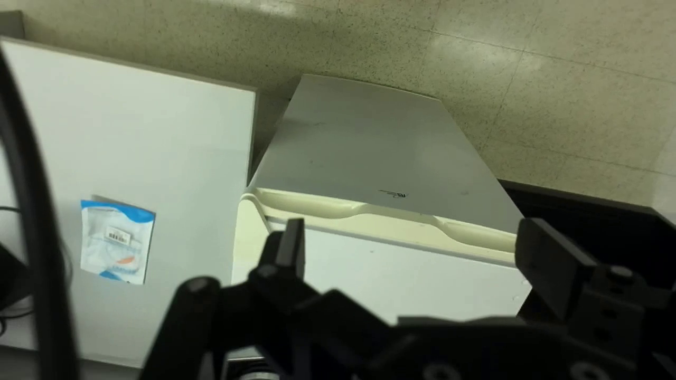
Operator: How far is the spot at pixel (24, 19) from me, looking through this camera? Tell me briefly.
Robot: Around 1.29 m.
Operator: How far is the spot at pixel (415, 276) from me, looking through this camera? Tell me briefly.
Robot: Around 0.63 m.
Operator: How far is the spot at pixel (602, 86) from me, looking through this camera? Tell me briefly.
Robot: Around 1.34 m.
Operator: How far is the spot at pixel (210, 189) from me, looking through this camera? Tell me briefly.
Robot: Around 0.72 m.
Operator: How far is the spot at pixel (443, 360) from me, looking through this camera? Tell me briefly.
Robot: Around 0.08 m.
Operator: How far is the spot at pixel (517, 129) from me, looking through this camera? Tell me briefly.
Robot: Around 1.42 m.
